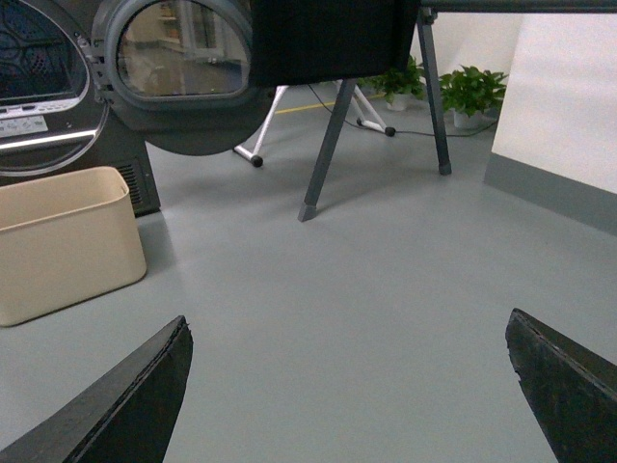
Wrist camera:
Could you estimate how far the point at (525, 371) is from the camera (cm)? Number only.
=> 9.1
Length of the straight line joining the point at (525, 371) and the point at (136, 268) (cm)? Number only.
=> 99.0
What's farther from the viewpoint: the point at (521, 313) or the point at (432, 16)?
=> point at (432, 16)
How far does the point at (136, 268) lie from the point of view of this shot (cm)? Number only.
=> 95.4
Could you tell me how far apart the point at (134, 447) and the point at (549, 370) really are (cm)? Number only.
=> 8.8
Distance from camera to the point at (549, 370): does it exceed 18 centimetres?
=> no
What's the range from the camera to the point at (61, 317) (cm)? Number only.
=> 87.6
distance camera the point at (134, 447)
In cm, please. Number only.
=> 7.4
